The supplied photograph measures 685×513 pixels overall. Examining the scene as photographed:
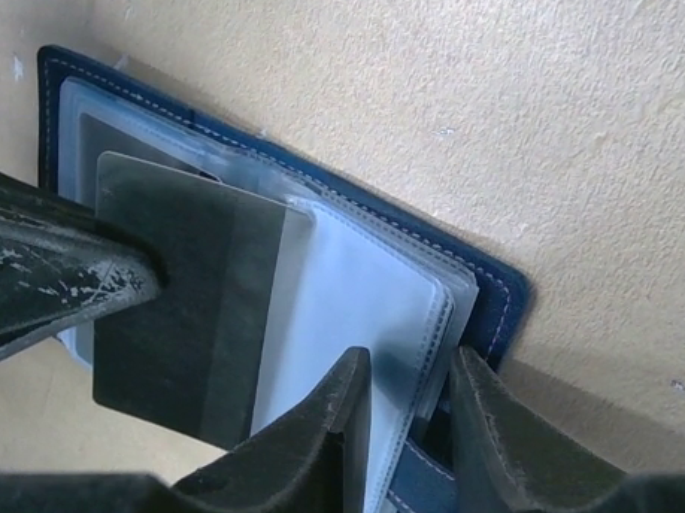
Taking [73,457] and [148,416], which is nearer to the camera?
[148,416]

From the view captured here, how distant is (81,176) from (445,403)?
0.131m

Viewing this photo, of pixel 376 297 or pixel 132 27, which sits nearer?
pixel 376 297

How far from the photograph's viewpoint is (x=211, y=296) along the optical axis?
0.177 meters

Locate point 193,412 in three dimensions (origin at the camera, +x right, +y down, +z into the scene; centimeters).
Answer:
(-4.3, 4.6, 19.4)

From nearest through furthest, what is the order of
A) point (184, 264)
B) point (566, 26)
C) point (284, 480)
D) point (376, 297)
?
point (284, 480), point (566, 26), point (376, 297), point (184, 264)

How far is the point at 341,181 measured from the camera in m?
0.159

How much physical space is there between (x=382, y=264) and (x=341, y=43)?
0.051 meters

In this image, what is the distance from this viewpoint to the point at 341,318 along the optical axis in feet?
0.530

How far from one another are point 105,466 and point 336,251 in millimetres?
174

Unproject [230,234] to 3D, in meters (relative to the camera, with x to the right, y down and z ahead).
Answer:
(-0.028, -0.005, 0.169)

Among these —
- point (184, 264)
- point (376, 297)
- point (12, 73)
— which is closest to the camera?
point (376, 297)

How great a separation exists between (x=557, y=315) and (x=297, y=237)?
0.066 metres

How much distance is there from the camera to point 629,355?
127 millimetres

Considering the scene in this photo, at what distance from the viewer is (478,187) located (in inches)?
5.45

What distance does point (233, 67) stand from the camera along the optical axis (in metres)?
0.172

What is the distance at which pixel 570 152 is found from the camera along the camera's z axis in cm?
12.5

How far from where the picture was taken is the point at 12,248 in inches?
6.44

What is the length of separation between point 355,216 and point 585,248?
54 mm

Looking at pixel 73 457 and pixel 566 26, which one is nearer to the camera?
pixel 566 26

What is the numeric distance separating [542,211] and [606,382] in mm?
39

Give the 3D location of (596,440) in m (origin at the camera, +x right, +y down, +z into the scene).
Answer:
(0.056, 0.041, 0.136)

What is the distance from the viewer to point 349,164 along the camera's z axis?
0.518 ft
